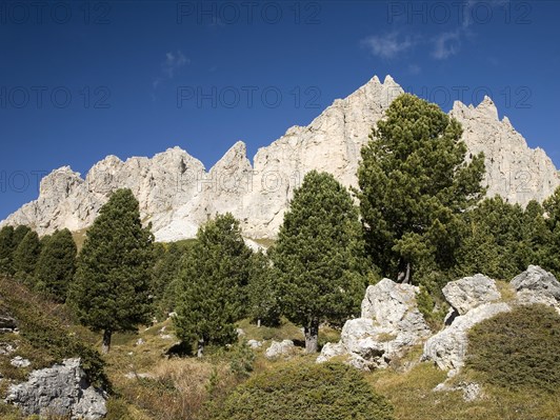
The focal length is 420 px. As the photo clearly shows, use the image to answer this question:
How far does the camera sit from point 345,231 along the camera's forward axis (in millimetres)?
29609

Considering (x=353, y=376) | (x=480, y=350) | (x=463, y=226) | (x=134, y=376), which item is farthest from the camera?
(x=463, y=226)

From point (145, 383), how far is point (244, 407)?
25.5 feet

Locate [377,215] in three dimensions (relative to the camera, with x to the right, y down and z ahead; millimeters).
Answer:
(5854, 318, 25218)

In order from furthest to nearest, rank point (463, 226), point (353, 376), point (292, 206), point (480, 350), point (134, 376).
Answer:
point (292, 206) → point (463, 226) → point (134, 376) → point (480, 350) → point (353, 376)

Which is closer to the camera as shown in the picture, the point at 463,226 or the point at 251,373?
the point at 251,373

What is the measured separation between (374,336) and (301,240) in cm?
959

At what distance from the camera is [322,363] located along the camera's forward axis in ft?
45.9

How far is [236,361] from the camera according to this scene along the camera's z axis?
67.2 ft

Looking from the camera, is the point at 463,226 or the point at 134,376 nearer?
the point at 134,376

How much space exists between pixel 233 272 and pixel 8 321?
1215 inches

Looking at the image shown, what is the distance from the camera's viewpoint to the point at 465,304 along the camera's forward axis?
1972 cm

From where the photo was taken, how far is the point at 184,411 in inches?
616

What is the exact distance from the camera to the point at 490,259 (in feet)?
130

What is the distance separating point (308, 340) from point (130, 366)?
41.5 ft

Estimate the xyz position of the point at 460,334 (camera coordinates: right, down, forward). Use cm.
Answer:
(723, 497, 1680)

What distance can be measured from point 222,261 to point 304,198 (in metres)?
7.58

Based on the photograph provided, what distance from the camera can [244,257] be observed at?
48.4 m

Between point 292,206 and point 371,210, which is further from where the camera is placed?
point 292,206

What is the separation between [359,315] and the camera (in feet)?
97.2

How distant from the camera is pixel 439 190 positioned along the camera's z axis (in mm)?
24828

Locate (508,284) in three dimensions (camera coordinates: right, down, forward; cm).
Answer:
(1089, 356, 1995)

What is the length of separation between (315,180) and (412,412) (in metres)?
19.6
